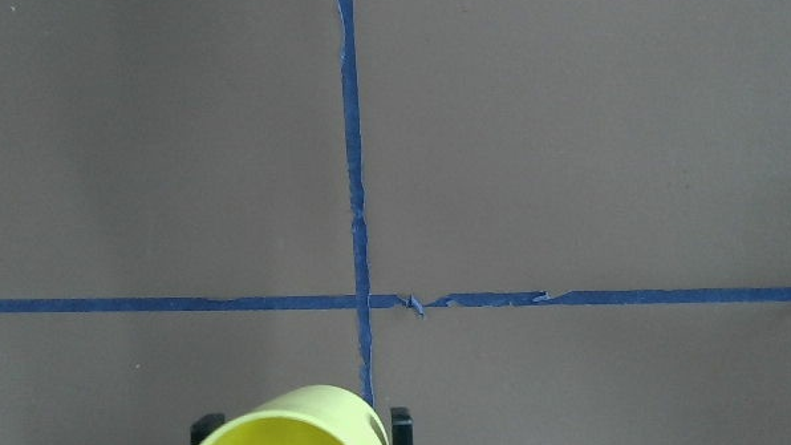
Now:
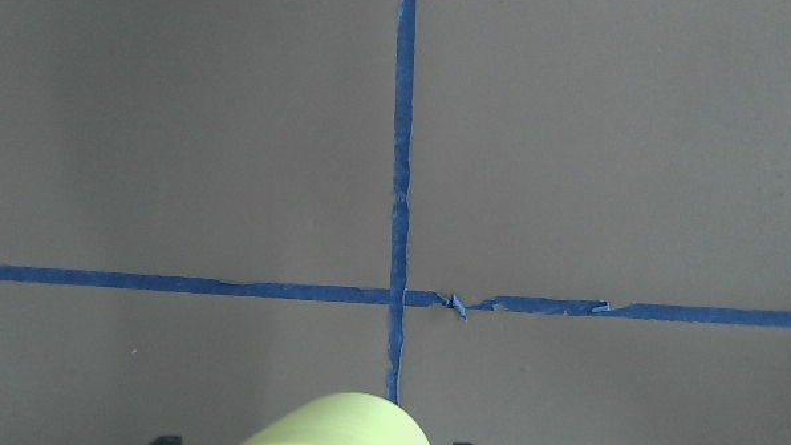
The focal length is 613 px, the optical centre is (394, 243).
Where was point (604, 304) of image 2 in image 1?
[543, 294]
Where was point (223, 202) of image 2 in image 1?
[204, 230]
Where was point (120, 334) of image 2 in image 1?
[124, 352]
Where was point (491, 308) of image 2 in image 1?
[446, 305]
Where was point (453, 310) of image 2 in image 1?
[412, 309]
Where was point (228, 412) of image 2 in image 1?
[224, 414]
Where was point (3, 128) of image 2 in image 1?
[10, 180]
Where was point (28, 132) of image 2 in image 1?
[32, 182]
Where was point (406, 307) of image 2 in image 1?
[371, 309]
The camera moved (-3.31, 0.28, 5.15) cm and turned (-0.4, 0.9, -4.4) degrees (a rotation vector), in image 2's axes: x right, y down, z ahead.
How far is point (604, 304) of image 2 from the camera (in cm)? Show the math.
Match in image 1: (543, 294)
Lens distortion: small
Corrected for the turn = (543, 294) rotated by (0.4, -0.9, 4.4) degrees = (529, 300)
Shift in x = 529 - 604 = -75 px
Pixels from centre = 529 - 394 = 135 px
Depth = (focal length * move right - pixels from centre * move ahead) / shift = (613 * (-3.31) - 135 * 5.15) / (-75) = (-2029.03 - 695.25) / (-75) = -2724.28 / (-75) = 36.3 cm
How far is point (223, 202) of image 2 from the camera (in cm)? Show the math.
Match in image 1: (204, 230)
Lens distortion: small
Corrected for the turn = (204, 230) rotated by (0.4, -0.9, 4.4) degrees = (195, 211)
Shift in x = 195 - 223 = -28 px
Pixels from centre = 195 - 394 = -199 px
Depth = (focal length * move right - pixels from centre * move ahead) / shift = (613 * (-3.31) - (-199) * 5.15) / (-28) = (-2029.03 - (-1024.85)) / (-28) = -1004.18 / (-28) = 35.9 cm
